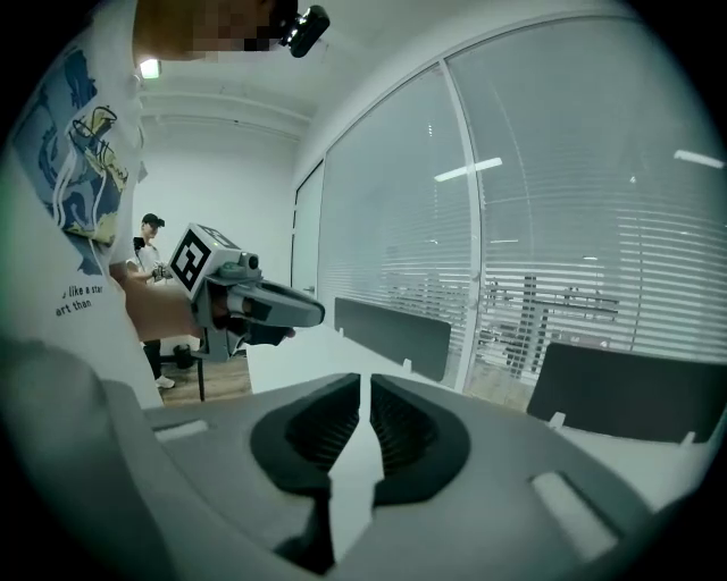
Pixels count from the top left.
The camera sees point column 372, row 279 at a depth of 938 millimeters.
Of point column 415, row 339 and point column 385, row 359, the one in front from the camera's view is point column 415, row 339.
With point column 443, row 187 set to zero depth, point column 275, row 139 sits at 1580 millimeters.
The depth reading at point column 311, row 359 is 761 millimeters.
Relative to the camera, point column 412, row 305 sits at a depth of 726 millimeters.
